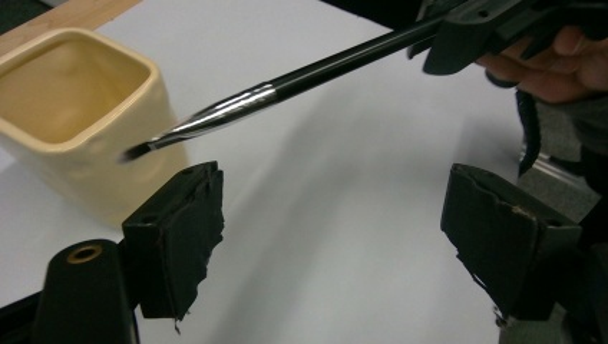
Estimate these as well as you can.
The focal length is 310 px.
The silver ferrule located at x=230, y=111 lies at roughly 2.8 inches from the camera.
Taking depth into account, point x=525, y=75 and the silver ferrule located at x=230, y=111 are 6.1 inches apart.
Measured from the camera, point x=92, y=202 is 7.9 inches away.
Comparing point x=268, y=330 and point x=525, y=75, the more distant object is point x=268, y=330.
